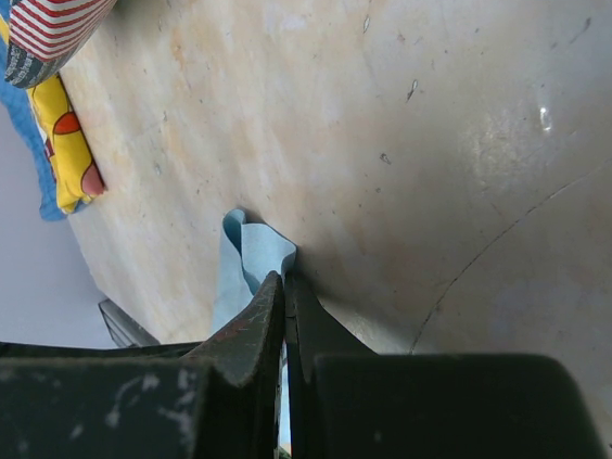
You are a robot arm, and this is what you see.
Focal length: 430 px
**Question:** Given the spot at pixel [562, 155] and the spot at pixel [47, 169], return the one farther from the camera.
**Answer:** spot at pixel [47, 169]

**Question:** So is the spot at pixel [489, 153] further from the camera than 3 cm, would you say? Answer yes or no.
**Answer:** yes

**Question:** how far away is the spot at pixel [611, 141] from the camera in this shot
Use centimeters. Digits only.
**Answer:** 6.3

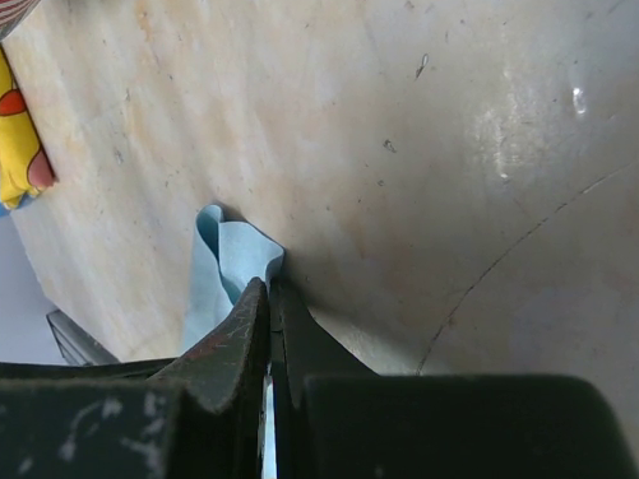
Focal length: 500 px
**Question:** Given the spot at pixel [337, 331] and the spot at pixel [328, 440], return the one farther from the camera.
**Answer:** spot at pixel [337, 331]

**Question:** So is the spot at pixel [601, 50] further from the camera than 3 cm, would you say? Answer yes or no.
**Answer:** yes

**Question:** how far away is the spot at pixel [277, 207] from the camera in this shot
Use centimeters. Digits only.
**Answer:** 13.8

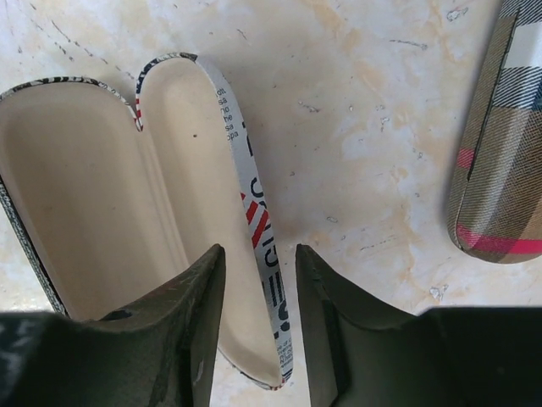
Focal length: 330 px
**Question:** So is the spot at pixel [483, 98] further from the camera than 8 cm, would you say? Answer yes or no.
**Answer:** yes

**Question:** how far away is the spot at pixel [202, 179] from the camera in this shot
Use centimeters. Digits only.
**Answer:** 17.0

